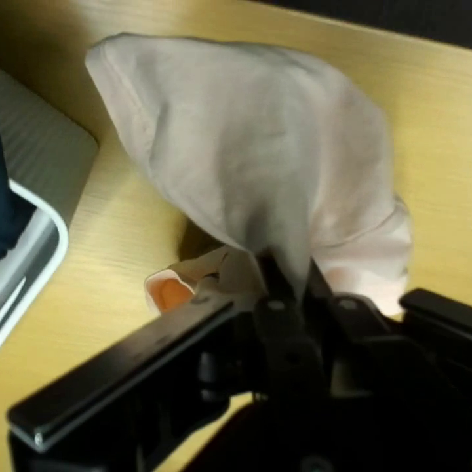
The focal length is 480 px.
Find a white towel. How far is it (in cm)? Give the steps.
Location: (253, 132)
Opposite edges: (210, 233), (321, 61)
Apparent size = √((321 − 210)² + (233 − 61)²) = 205 px
Physical size ≈ 8.1 cm
Depth = focal length × physical size ÷ apparent size = 480 × 8.1 ÷ 205 = 19.0 cm
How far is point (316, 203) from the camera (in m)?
0.185
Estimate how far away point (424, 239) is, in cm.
45.8
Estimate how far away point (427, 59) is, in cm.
38.0
